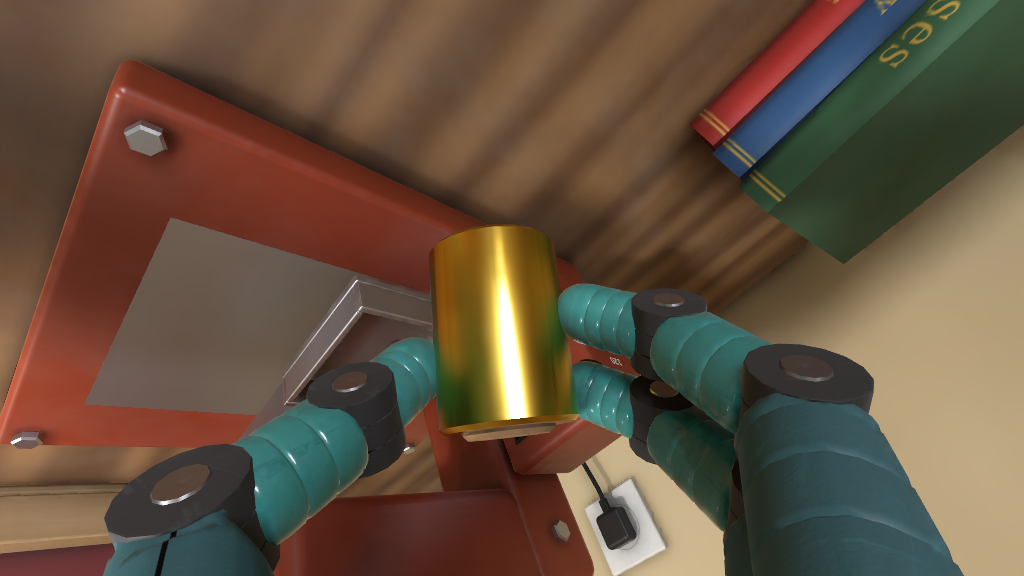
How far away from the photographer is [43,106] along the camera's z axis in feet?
0.632

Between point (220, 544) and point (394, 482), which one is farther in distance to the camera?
point (394, 482)

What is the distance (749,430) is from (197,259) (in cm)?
25.6

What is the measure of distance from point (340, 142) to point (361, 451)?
0.198 m

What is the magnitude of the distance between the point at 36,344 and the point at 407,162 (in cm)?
21.1

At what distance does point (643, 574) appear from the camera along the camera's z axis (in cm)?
55.1

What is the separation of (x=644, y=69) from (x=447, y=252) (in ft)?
0.726

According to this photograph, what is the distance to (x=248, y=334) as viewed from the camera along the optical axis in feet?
0.926

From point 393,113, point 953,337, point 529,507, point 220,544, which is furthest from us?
point 953,337

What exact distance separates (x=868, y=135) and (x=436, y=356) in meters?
0.278

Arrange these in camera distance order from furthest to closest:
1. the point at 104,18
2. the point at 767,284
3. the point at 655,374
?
the point at 767,284 > the point at 104,18 > the point at 655,374

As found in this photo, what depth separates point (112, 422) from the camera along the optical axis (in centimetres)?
29.8

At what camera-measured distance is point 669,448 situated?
0.100 meters

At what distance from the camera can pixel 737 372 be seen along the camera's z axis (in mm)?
78

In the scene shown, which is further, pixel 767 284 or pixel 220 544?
pixel 767 284

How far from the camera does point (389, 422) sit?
0.329ft

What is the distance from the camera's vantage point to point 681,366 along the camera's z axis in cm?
8.9

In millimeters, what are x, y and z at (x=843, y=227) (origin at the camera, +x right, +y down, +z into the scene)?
(232, -42, 327)

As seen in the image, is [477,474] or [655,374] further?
[477,474]

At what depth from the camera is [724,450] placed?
3.57 inches

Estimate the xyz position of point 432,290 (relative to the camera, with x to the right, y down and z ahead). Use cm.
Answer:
(-2.1, 0.1, 12.2)

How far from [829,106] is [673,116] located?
0.286 feet

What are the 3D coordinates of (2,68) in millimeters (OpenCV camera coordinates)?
(-197, -85, 180)
